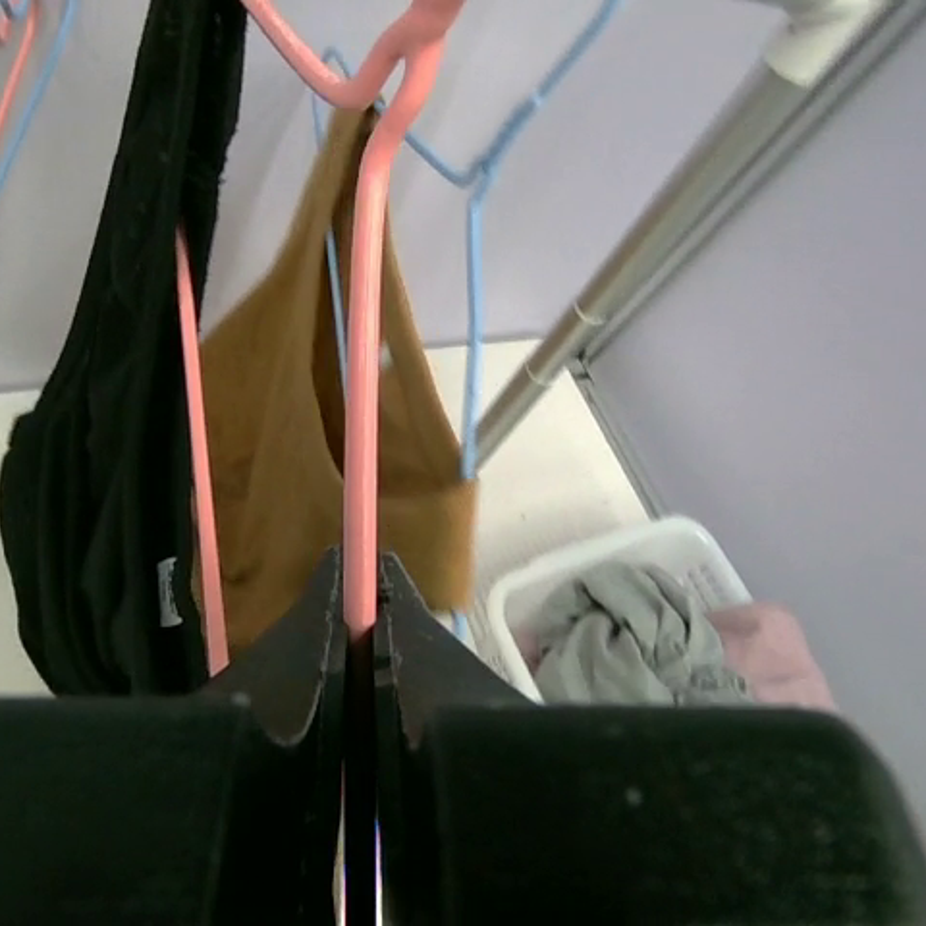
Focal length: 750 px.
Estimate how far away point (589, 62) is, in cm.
54.8
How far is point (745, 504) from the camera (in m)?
0.815
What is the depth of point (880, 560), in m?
0.699
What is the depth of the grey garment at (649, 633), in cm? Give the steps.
Physical size ≈ 14.7 cm
Edges: (538, 631), (716, 635)
Apparent size = sqrt((716 - 538)^2 + (635 - 631)^2) = 178 px
Distance = focal length * physical size / apparent size = 750 * 14.7 / 178 = 61.9 cm
